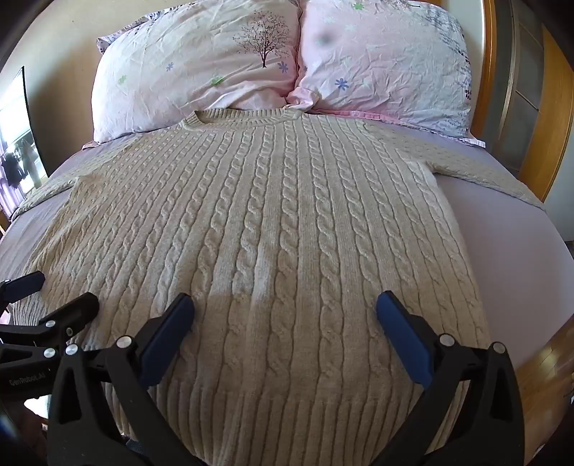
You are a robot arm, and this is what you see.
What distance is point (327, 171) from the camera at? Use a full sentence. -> Point (327, 171) is at a depth of 8.1 in.
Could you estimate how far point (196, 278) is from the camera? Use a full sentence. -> The camera is separated from point (196, 278) by 4.7 in.
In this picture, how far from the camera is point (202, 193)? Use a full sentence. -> The distance from the camera to point (202, 193) comes out to 7.1 in.
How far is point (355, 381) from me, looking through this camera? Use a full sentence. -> The camera sees point (355, 381) at a depth of 3.2 in.
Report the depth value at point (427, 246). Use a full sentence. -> The camera is separated from point (427, 246) by 5.4 in.
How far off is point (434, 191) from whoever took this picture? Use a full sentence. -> Along the camera's viewing axis, point (434, 191) is 7.0 in out.
